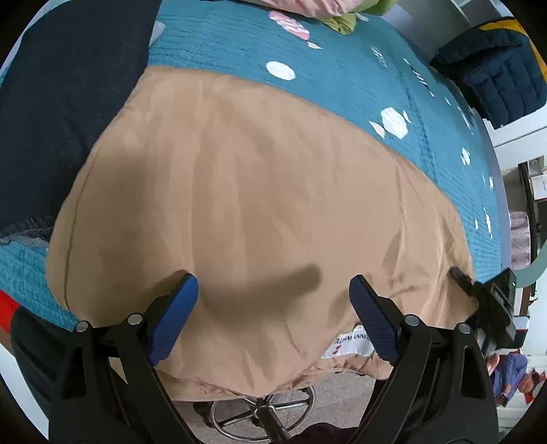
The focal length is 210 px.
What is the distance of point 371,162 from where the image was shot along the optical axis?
0.176 m

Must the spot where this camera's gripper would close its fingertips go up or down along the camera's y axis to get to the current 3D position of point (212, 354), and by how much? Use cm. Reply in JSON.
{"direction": "down", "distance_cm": 5.1}

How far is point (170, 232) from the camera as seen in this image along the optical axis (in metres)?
0.110

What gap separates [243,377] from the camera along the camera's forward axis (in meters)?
0.114

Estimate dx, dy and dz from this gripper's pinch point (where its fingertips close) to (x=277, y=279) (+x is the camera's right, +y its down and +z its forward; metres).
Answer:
(0.002, 0.004, 0.000)

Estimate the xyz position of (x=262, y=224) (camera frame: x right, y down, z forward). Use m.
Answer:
(-0.007, 0.003, 0.132)

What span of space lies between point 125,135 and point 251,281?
125 millimetres

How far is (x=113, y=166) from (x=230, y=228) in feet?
0.280

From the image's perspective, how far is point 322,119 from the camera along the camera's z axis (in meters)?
0.165

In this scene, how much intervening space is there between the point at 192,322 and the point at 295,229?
0.294 ft

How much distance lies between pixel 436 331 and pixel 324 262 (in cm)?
9.3

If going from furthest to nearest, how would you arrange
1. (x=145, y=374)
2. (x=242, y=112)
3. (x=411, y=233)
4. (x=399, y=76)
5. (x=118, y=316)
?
(x=399, y=76) → (x=411, y=233) → (x=242, y=112) → (x=118, y=316) → (x=145, y=374)

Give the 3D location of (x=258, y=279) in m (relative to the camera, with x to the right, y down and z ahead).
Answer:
(-0.010, 0.037, 0.126)

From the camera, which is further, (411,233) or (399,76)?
(399,76)

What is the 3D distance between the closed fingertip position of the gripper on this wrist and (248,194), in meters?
0.053

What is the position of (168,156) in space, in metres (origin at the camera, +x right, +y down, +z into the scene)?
(-0.066, -0.039, 0.115)

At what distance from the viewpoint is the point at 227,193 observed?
0.416ft

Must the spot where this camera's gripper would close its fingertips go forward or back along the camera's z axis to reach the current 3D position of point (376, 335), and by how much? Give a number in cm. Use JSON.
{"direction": "back", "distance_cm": 5.4}

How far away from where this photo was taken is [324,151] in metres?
0.158

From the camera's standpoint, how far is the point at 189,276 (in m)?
0.101

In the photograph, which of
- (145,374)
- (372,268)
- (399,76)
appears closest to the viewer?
(145,374)

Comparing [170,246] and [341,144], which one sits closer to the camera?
[170,246]

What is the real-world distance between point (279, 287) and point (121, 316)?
0.102 metres

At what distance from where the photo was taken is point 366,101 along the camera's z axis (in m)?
0.296

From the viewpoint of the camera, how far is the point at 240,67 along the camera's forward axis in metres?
0.214

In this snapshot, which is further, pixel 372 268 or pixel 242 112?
pixel 372 268

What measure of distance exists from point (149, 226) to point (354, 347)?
0.202 meters
